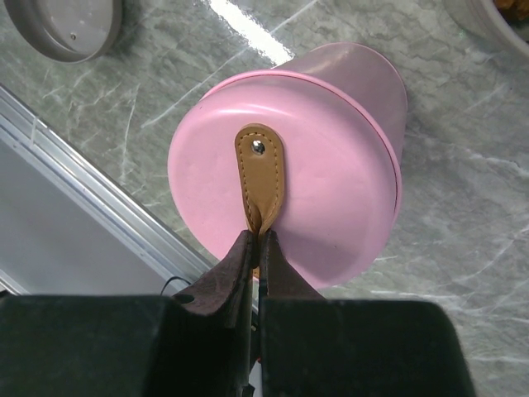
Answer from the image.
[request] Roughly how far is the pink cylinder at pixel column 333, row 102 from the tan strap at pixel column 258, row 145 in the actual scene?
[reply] approx. 32 millimeters
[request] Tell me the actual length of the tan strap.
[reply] approx. 43 millimeters
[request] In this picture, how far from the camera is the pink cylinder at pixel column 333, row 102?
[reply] approx. 120 millimeters
